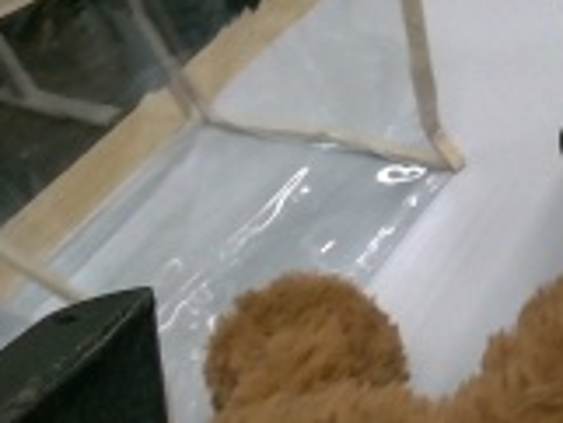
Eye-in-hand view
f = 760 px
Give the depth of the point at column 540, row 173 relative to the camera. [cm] approximately 41.9 cm
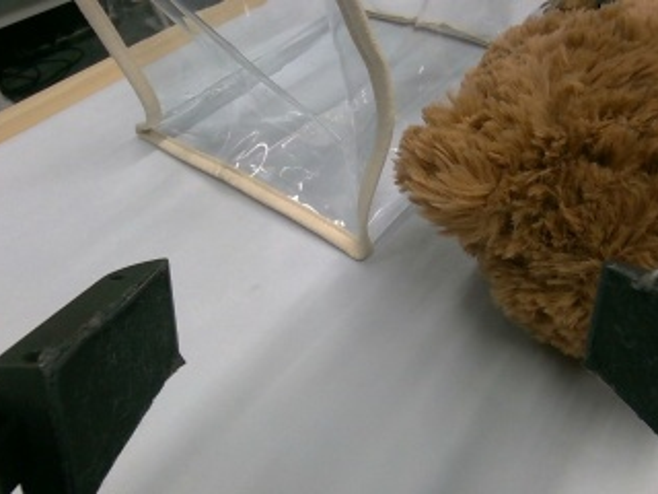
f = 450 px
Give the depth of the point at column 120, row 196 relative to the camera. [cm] approximately 29.2 cm
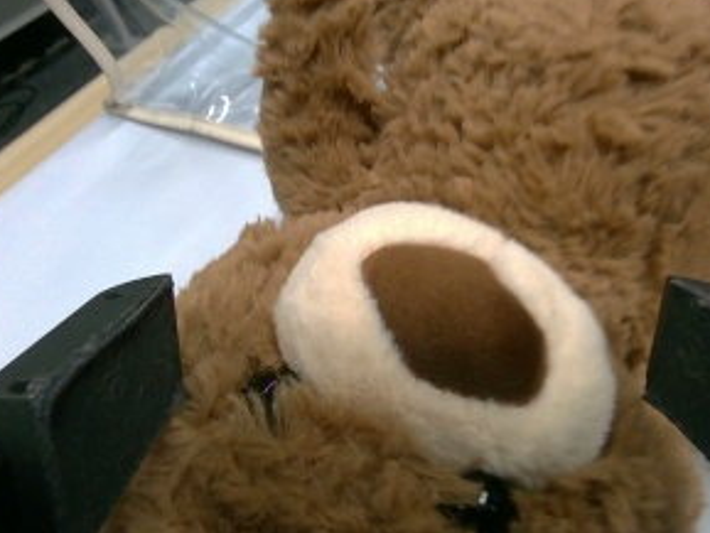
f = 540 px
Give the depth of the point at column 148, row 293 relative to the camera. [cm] approximately 8.3 cm
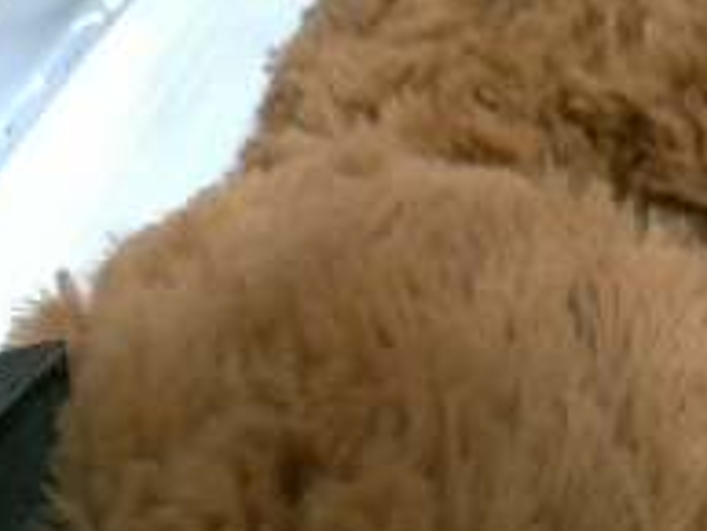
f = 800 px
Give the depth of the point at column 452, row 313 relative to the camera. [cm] approximately 8.3 cm
